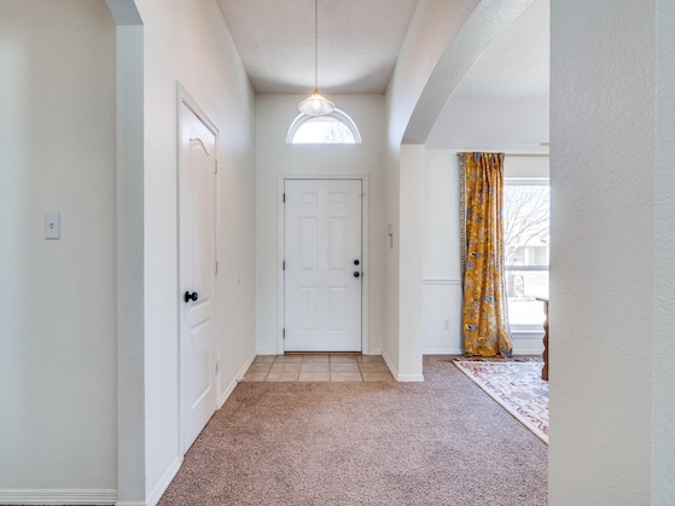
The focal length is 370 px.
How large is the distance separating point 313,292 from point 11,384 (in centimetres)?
284

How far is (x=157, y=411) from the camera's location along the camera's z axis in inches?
65.4

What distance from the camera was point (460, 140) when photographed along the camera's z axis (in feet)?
13.0

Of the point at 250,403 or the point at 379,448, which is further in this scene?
the point at 250,403

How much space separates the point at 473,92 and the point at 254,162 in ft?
7.86

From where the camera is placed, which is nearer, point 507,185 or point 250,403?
point 250,403

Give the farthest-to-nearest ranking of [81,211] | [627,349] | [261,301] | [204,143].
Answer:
[261,301] > [204,143] > [81,211] > [627,349]

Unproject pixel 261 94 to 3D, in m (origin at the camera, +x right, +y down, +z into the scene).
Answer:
(-0.85, -1.77, 4.10)

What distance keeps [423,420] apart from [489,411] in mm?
550

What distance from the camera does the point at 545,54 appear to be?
3.06 meters

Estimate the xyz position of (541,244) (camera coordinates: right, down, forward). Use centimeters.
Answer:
(237, -10, 434)

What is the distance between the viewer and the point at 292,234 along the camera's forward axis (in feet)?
13.7

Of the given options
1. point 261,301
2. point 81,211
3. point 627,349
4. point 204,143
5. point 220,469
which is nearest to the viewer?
point 627,349

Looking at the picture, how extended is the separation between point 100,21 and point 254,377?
2801 millimetres

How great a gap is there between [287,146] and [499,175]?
7.78 ft

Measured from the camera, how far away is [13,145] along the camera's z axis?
1.60 meters

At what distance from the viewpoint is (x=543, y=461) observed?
2049mm

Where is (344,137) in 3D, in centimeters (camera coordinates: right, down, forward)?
(8, -132, 421)

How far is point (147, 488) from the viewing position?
5.13 ft

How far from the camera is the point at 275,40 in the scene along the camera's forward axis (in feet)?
10.1

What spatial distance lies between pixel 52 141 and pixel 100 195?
0.32 metres

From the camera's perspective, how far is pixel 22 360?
161 cm

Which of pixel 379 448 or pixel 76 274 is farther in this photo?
pixel 379 448
